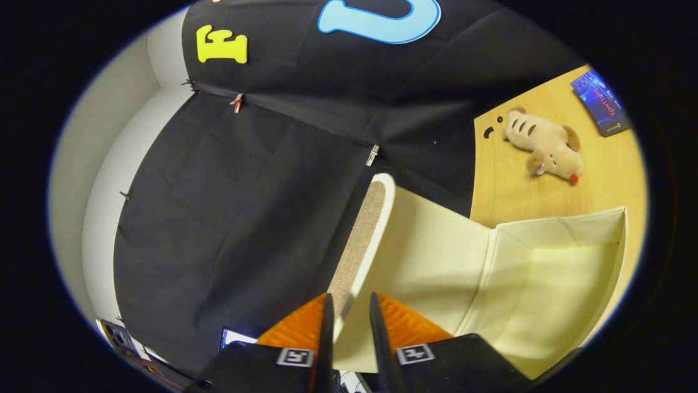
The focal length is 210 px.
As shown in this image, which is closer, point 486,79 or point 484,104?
point 486,79

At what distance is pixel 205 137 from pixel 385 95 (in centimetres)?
94.5

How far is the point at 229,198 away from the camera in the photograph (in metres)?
0.815

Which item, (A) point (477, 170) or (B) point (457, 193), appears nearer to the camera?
(A) point (477, 170)

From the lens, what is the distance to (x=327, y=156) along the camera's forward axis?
95.2 centimetres

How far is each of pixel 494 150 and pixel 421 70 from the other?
1.289ft

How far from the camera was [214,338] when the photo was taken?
56.0 centimetres

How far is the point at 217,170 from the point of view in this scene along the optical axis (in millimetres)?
845

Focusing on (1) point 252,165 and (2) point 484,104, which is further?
(1) point 252,165

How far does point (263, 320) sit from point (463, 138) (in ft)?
4.215

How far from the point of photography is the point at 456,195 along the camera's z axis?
3.371ft

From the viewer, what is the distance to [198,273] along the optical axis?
2.195 ft

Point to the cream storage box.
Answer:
(547, 278)

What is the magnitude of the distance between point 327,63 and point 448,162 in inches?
30.72

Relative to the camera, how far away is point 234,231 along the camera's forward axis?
769 millimetres

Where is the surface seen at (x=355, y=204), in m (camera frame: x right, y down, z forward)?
(0.028, 0.038, 0.907)

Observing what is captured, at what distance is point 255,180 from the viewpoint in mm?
861

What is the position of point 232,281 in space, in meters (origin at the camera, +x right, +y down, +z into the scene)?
(-0.489, 0.395, 0.693)
